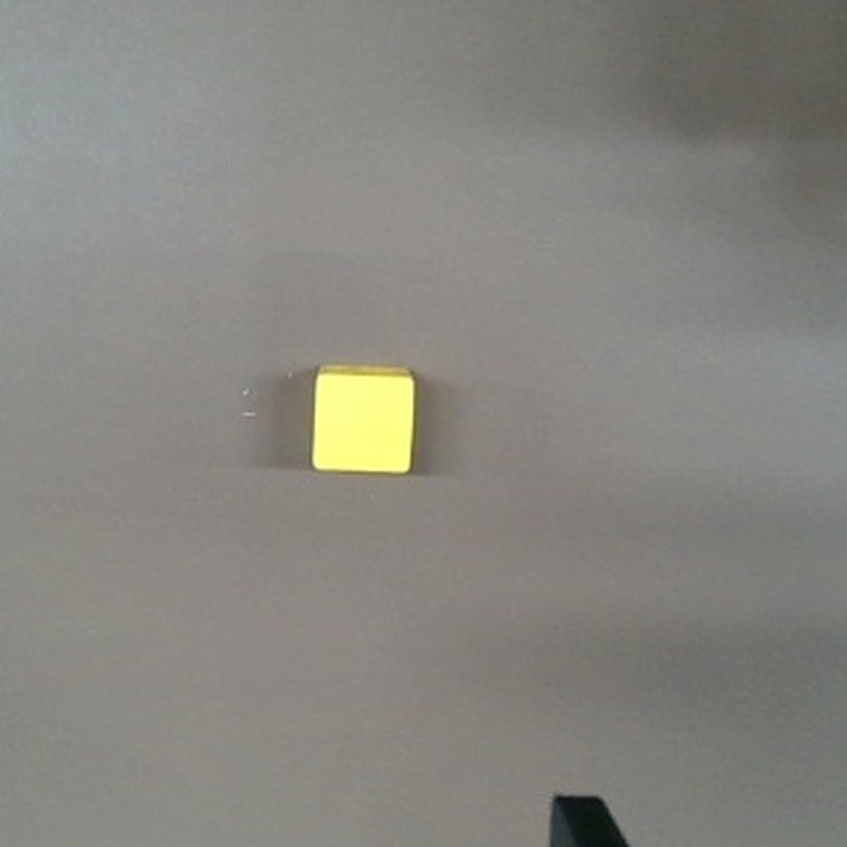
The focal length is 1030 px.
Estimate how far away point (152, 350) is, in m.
0.57
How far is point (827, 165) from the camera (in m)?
0.54
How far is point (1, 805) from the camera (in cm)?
62.5
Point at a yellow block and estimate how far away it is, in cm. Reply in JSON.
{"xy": [363, 403], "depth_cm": 50.7}
